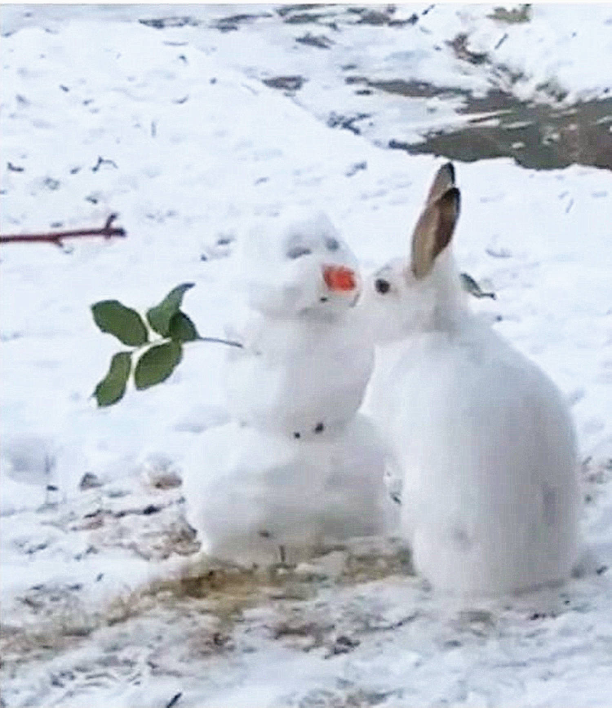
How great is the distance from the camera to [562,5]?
28.4ft

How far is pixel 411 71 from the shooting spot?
320 inches

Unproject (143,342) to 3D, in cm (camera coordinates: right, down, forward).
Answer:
(-26, -2, 285)

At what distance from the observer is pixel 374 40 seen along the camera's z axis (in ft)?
28.3

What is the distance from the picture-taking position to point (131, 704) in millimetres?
2844

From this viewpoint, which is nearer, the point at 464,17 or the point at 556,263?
the point at 556,263

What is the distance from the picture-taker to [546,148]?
677 cm

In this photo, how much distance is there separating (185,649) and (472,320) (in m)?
0.76

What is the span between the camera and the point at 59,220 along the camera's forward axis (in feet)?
20.9

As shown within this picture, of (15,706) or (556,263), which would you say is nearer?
(15,706)

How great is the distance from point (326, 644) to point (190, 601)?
1.12 ft

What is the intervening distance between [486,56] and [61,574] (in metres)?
5.31

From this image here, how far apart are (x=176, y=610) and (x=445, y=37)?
5.96 m

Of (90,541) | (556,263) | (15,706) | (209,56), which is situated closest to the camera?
(15,706)

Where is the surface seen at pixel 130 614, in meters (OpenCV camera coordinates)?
(-0.31, 0.47, 3.20)

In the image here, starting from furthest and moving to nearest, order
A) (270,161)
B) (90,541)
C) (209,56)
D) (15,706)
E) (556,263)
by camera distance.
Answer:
(209,56)
(270,161)
(556,263)
(90,541)
(15,706)

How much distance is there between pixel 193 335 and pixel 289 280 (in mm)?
329

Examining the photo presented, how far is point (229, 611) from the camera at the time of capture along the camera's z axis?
3.15 meters

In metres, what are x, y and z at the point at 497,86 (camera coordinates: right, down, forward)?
(0.83, -1.16, 7.77)

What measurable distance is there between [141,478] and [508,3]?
535cm

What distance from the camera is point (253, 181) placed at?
6.61 m

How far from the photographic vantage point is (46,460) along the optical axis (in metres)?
4.34

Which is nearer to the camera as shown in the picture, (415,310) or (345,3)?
(415,310)
